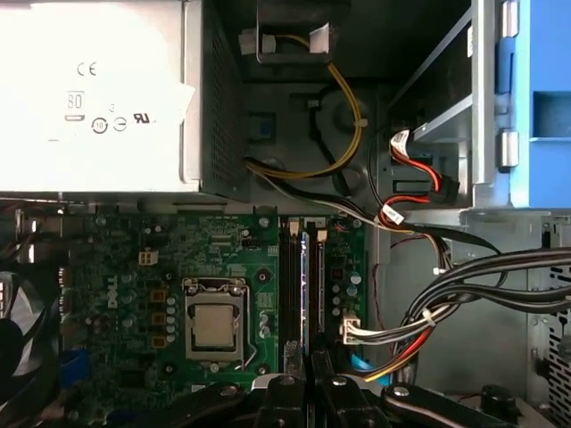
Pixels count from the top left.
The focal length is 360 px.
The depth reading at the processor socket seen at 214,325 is 0.27 m.
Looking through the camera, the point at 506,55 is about 0.13 m away.
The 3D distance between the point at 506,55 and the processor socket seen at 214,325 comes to 0.25 m.
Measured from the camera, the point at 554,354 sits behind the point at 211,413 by 0.18 m.
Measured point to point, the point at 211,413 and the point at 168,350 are 0.21 m apart.
